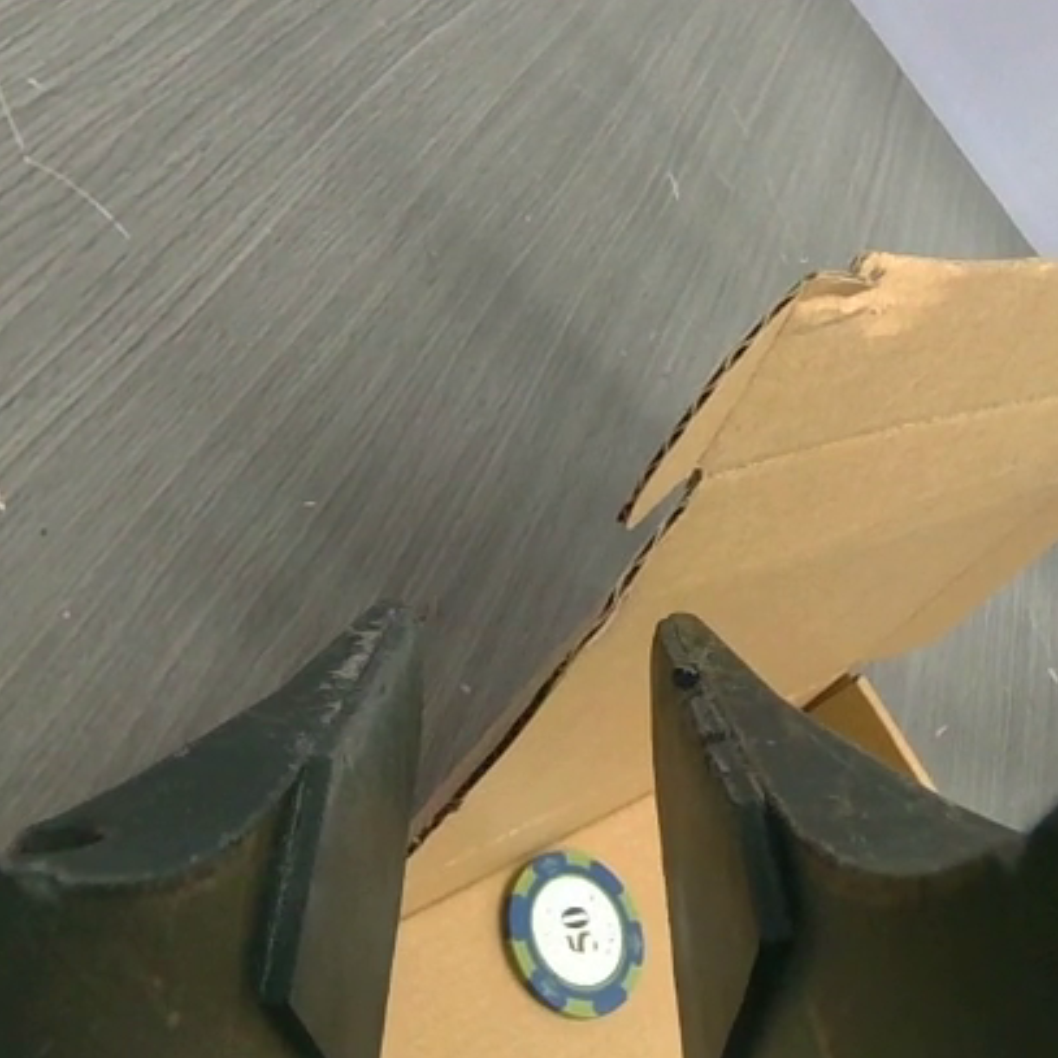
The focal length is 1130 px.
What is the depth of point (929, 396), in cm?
19.6
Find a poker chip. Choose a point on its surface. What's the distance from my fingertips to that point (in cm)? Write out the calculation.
Where the fingertips would meet: at (529, 623), depth ≈ 14.9 cm
Poker chip: at (567, 911), depth ≈ 28.5 cm
Ahead = object depth - fingertip depth = 28.5 - 14.9 = 13.6 cm
Right of the fingertips ≈ 0.8 cm
Down from the fingertips ≈ 9.0 cm
Total distance = sqrt(ahead^2 + right^2 + down^2) = sqrt(13.6^2 + 0.8^2 + 9.0^2) = 16.3 cm
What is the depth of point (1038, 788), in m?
0.493
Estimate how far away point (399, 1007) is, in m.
0.249
